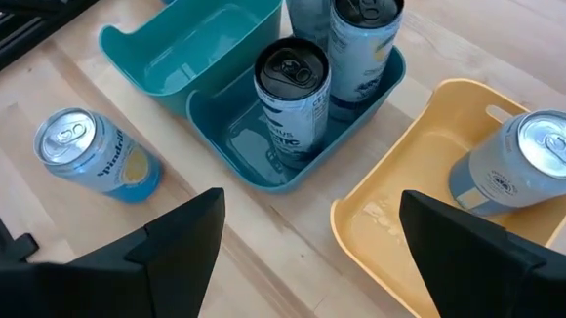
the silver-and-blue soda can located at [89, 152] forward distance from tips along the approach axis (cm): 14.6
the yellow tray located at [455, 123] depth along approach from fingertips (cm): 23.6
the silver soda can located at [531, 165] distance along gripper axis (cm): 10.6
left or right from the gripper to the yellow tray located at [455, 123]: right
sideways move to the silver-and-blue soda can located at [89, 152] (cm; count right as positive): -17.3
the silver soda can located at [531, 165] left/right from fingers (cm; count right as positive): +16.3
